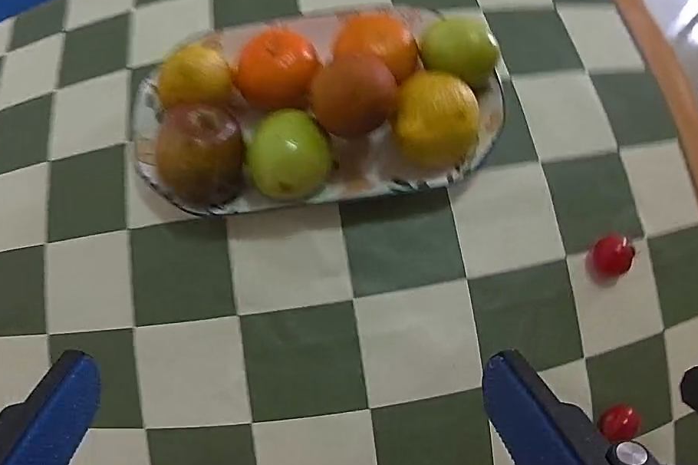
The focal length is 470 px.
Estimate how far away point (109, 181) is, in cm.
36.0
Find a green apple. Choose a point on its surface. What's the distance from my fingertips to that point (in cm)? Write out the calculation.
Where the fingertips would meet: at (288, 338), depth ≈ 13.1 cm
Green apple: at (287, 154), depth ≈ 28.3 cm
Ahead = object depth − fingertip depth = 28.3 − 13.1 = 15.2 cm
Right of the fingertips ≈ -0.1 cm
Down from the fingertips ≈ -7.2 cm
Total distance = √(ahead² + right² + down²) = √(15.2² + (-0.1)² + (-7.2)²) = 16.8 cm
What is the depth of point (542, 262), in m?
0.299
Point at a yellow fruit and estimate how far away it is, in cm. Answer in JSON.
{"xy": [436, 126], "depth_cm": 27.2}
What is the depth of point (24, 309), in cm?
33.9
